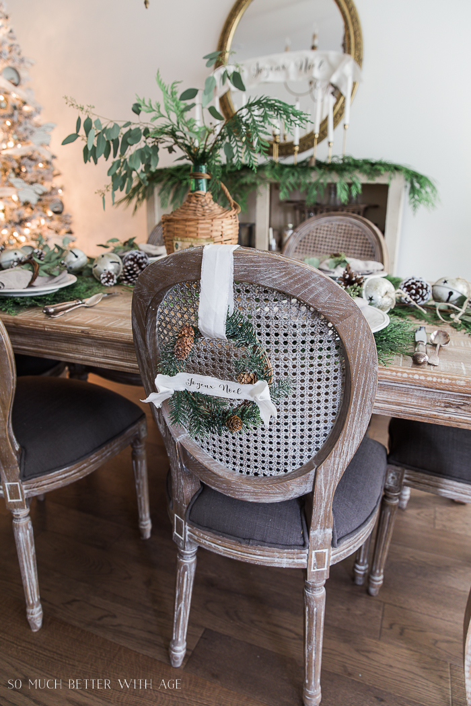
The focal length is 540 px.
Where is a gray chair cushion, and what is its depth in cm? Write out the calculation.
Location: (291, 511)
Opposite edges: (196, 526), (382, 488)
Size in pixels = sqrt((382 - 196)^2 + (526 - 488)^2) = 190 px
True size: about 39.4 cm
Distance = focal length * true size / size in pixels = 540 * 39.4 / 190 = 112.0 cm
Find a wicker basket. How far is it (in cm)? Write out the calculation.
Location: (200, 222)
Opposite edges: (163, 233), (239, 212)
Size in pixels = sqrt((239 - 163)^2 + (233 - 212)^2) = 79 px
True size: about 21.1 cm
Distance = focal length * true size / size in pixels = 540 * 21.1 / 79 = 144.2 cm
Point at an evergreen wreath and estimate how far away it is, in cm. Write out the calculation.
Location: (218, 407)
Opposite edges: (170, 419), (263, 349)
Size in pixels = sqrt((263 - 170)^2 + (419 - 349)^2) = 116 px
True size: about 21.1 cm
Distance = focal length * true size / size in pixels = 540 * 21.1 / 116 = 98.2 cm
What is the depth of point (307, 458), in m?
1.035
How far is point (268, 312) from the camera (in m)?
0.899
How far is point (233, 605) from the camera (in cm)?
145.9
